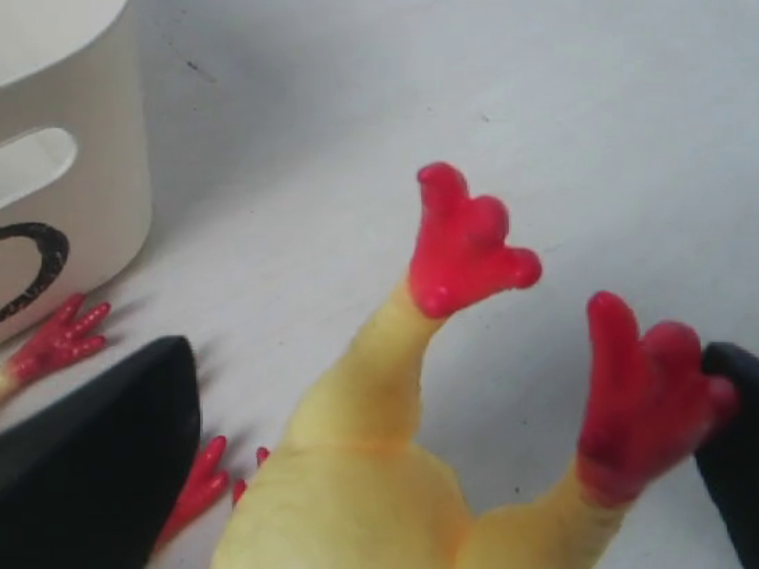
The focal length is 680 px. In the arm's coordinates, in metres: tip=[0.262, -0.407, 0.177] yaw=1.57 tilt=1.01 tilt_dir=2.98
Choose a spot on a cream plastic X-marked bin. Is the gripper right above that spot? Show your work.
Cream plastic X-marked bin: at (75, 194)
Spot straight below the gripper: (384, 483)
Gap right in the picture: about -0.112 m
Gap up in the picture: about 0.110 m
Picture right, in the arm's axes = (cos(yaw), sin(yaw)) = (cos(1.57), sin(1.57)) = (0.001, 1.000)
Picture up, in the arm's axes = (-sin(yaw), cos(yaw)) = (-1.000, 0.001)
Move = gap right * picture right + gap up * picture up = -0.112 * (0.001, 1.000) + 0.110 * (-1.000, 0.001) = (-0.110, -0.112) m
New position = tip + move = (0.262, -0.407) + (-0.110, -0.112) = (0.152, -0.519) m
Length of the move = sqrt((-0.110)^2 + (-0.112)^2) = 0.157 m
Lined up (within 0.02 m)? 0.157 >= 0.02, so no
